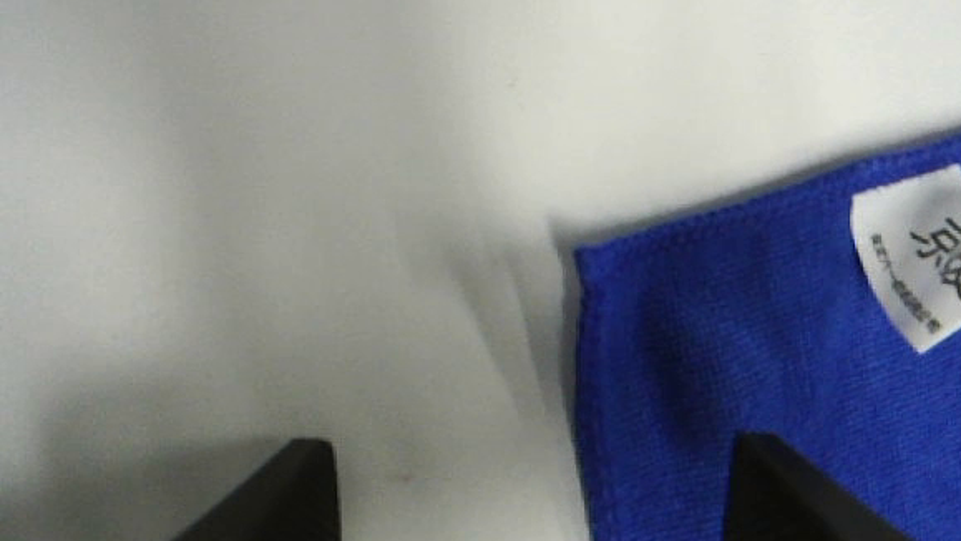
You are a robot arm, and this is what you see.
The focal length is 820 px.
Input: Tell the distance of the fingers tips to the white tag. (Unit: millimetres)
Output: roughly 81 millimetres
